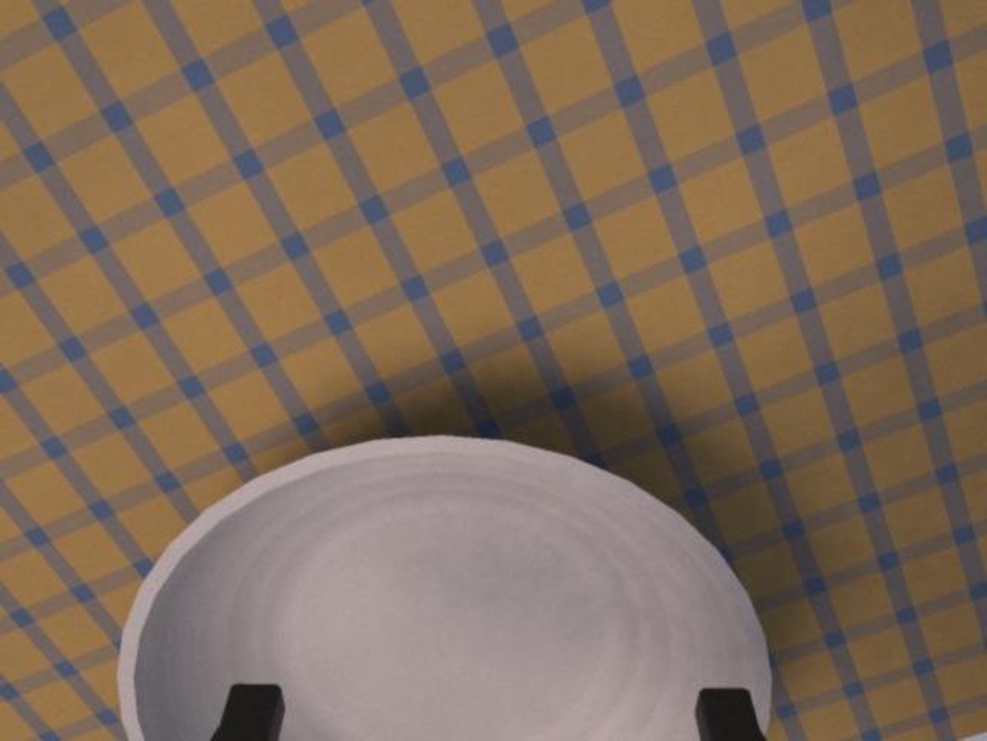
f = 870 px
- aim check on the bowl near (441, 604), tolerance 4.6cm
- yes
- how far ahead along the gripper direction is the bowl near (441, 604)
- 3.8cm
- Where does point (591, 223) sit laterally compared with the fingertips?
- right: 1.7cm
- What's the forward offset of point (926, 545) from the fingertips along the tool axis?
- 4.5cm
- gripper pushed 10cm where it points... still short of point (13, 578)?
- no
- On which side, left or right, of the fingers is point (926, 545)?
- right
